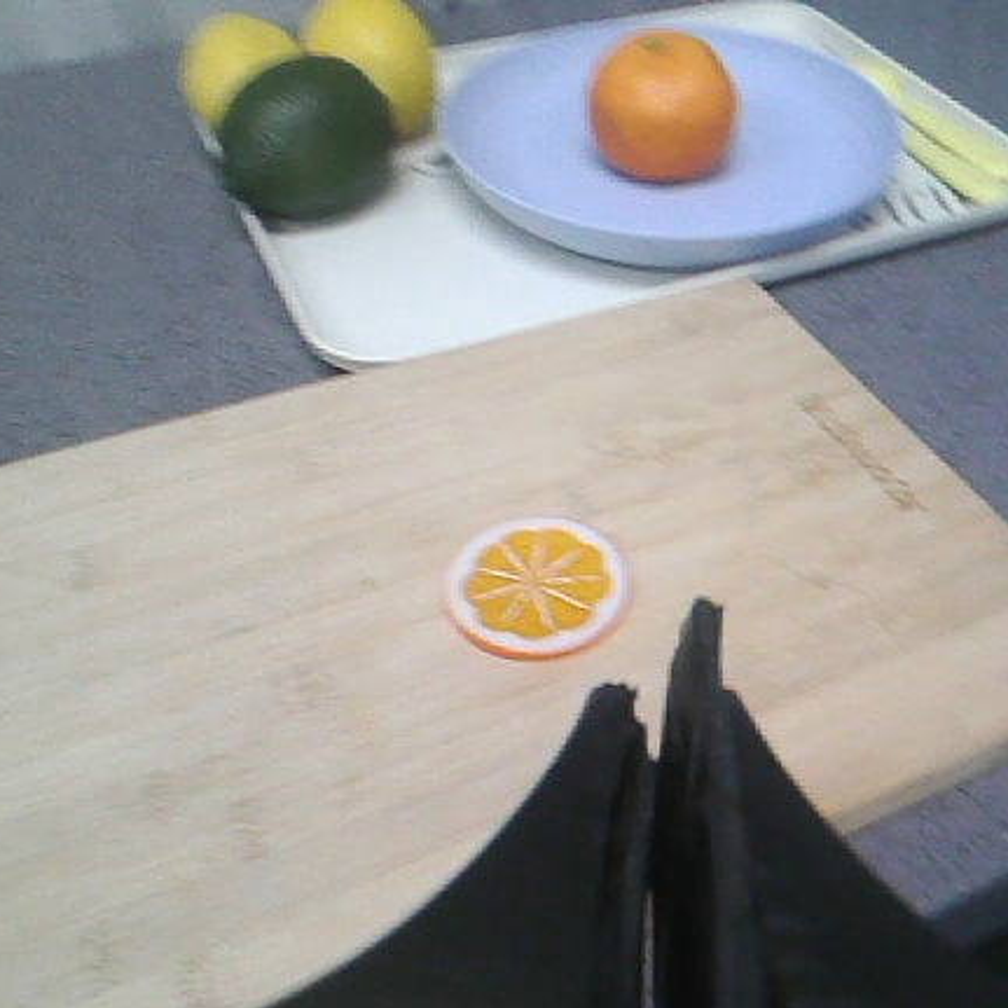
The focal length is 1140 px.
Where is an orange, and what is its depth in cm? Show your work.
Location: (665, 99)
Edges: (590, 105), (737, 105)
Size in the image = 737 - 590 = 147 px
True size ≈ 7.0 cm
Depth = focal length * true size / size in the image = 1140 * 7.0 / 147 = 54.3 cm
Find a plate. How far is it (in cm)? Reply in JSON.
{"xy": [817, 146], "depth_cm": 61.3}
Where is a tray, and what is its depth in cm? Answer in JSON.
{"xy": [422, 274], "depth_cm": 51.8}
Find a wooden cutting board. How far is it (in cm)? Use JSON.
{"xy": [235, 747], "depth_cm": 31.9}
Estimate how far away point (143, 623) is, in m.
0.349
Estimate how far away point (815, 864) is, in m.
0.085
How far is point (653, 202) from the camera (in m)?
0.569
